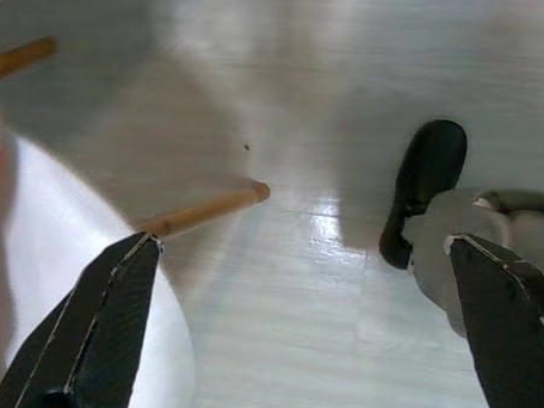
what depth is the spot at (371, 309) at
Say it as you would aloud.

Seven hundred one millimetres

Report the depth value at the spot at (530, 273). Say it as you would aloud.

Eighty-eight millimetres

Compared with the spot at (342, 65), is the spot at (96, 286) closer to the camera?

Yes

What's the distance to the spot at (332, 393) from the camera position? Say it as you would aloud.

Seven hundred thirty-four millimetres

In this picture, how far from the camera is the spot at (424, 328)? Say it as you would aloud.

Six hundred eighty-eight millimetres

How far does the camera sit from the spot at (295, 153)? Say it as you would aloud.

Six hundred eighty-nine millimetres

